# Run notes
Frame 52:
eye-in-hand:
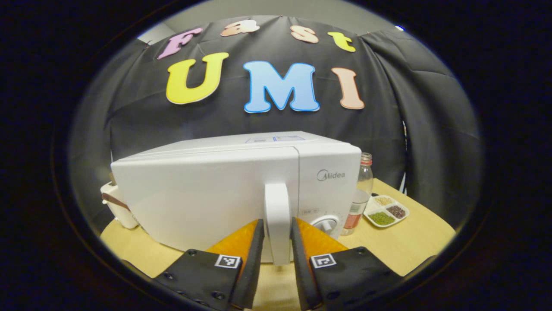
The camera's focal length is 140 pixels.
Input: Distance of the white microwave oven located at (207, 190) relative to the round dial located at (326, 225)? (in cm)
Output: About 15.7 cm apart.
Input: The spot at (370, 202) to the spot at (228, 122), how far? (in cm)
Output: I get 69.5 cm.
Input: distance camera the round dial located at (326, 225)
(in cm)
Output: Approximately 15.5 cm.
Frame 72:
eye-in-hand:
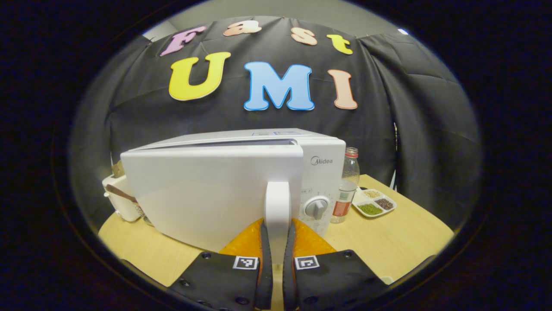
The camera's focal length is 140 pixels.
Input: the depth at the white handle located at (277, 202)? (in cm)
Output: Depth: 12.2 cm.
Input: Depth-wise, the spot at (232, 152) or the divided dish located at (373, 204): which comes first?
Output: Pretty sure it's the spot at (232, 152).
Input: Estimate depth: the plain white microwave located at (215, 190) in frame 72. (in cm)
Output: Depth: 14.8 cm.
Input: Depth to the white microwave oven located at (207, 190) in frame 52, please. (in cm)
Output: Its depth is about 13.6 cm.
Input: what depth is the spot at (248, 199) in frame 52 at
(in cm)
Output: About 14.2 cm.
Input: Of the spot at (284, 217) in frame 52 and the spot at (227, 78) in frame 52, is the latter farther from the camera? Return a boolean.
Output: True
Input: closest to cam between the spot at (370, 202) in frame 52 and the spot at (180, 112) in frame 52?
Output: Should be the spot at (370, 202) in frame 52.
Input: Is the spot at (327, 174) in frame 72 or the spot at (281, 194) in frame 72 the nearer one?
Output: Looks like the spot at (281, 194) in frame 72.
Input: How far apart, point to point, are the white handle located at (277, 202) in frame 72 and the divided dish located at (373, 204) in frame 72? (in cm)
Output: That's roughly 44.4 cm.
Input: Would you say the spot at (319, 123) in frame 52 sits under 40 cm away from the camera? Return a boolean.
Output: False
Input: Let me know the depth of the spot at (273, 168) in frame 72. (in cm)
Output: 13.8 cm.
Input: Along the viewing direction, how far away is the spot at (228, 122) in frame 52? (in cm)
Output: I'd estimate 58.8 cm.
